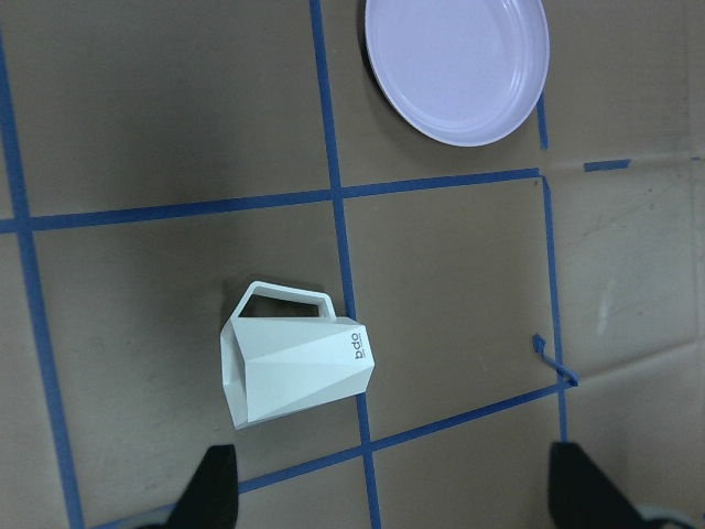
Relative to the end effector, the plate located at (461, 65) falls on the right.
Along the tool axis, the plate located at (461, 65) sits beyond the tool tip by 35.3 cm.
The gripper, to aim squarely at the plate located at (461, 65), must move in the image up.
